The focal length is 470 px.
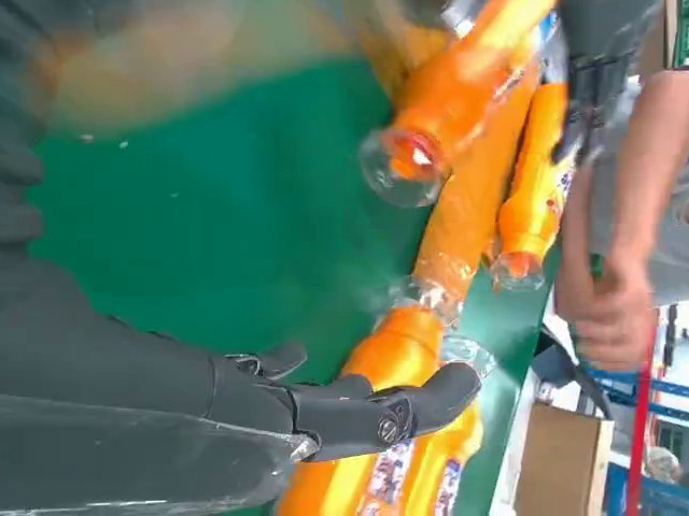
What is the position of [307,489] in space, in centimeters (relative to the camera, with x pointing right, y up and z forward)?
(-2.4, -14.8, 29.5)

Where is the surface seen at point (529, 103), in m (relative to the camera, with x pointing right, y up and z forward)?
(0.283, 0.237, 0.703)

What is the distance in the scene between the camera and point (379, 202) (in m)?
0.417

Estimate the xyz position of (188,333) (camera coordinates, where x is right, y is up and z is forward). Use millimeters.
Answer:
(-91, -45, 275)

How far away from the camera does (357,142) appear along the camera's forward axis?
0.379 meters

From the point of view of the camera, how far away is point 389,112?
0.409 metres

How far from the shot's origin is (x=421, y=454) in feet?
1.285

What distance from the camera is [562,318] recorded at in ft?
3.377

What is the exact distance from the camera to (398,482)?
330mm

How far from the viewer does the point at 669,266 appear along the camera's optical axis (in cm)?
89.0

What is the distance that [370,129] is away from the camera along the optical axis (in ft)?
1.278

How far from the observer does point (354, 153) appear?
14.89 inches
